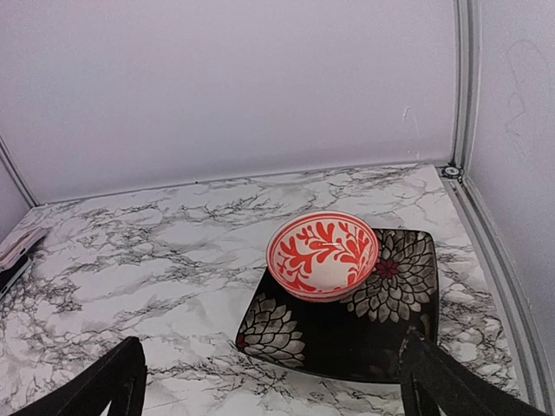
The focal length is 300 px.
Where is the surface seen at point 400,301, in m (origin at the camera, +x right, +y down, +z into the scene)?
(0.137, 0.101, 0.286)

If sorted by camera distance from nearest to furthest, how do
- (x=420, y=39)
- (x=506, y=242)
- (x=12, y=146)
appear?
1. (x=506, y=242)
2. (x=420, y=39)
3. (x=12, y=146)

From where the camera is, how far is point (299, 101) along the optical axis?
0.500 meters

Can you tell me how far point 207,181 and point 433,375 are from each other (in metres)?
0.573

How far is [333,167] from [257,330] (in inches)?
13.56

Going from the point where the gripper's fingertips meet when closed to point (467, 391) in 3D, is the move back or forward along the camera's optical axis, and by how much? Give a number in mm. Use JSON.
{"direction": "back", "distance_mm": 39}

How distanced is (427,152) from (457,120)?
8.7cm

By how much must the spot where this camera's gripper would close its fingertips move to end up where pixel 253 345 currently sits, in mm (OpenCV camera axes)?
(-18, 85, 179)

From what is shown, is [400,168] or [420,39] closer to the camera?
[420,39]

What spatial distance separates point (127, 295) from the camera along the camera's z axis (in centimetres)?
38.8

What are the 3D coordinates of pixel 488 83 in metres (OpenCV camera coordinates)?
(0.343, -0.192, 0.356)

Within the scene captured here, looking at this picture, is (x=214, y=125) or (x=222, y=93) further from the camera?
(x=214, y=125)

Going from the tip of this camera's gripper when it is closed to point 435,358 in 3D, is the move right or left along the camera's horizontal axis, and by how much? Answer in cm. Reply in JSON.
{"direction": "right", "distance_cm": 4.8}

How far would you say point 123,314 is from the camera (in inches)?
14.23

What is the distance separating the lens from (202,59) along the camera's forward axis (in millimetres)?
477

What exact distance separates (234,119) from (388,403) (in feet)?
1.641

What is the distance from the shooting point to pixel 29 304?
407 millimetres

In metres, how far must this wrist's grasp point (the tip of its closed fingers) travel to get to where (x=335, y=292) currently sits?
0.169

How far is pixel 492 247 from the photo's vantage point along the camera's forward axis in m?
0.335

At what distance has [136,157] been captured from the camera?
2.052ft

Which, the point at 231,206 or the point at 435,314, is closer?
the point at 435,314

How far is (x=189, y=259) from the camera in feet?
1.398

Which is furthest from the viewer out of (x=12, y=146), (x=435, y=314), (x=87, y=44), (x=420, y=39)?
(x=12, y=146)

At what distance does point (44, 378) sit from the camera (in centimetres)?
28.3

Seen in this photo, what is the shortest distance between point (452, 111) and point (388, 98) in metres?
0.125

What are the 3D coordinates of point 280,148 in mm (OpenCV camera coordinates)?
(19, -109, 561)

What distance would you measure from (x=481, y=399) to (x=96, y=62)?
0.699m
